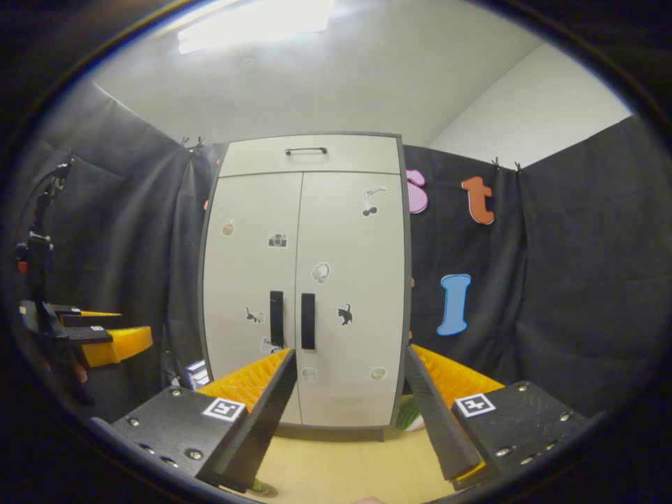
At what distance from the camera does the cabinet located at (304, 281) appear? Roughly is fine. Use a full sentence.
In camera coordinates, the cabinet located at (304, 281) has a depth of 51 cm.
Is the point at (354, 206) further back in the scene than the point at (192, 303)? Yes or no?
No.
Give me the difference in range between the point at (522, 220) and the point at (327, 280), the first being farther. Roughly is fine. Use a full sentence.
Behind the point at (327, 280), at a greater camera distance, sits the point at (522, 220), by 37 cm.
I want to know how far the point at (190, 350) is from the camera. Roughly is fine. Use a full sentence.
In this image, the depth of the point at (190, 350) is roughly 77 cm.
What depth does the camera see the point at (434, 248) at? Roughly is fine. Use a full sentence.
The z-distance from the camera to the point at (434, 248) is 90 cm.
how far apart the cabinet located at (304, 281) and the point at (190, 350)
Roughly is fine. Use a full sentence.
The direct distance between the cabinet located at (304, 281) and the point at (190, 350) works out to 78 cm.
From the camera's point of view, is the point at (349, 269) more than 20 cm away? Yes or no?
Yes.
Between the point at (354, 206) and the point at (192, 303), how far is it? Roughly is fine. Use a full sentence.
Measured in 3D, the distance from the point at (192, 303) to the point at (354, 206) is 83 cm.
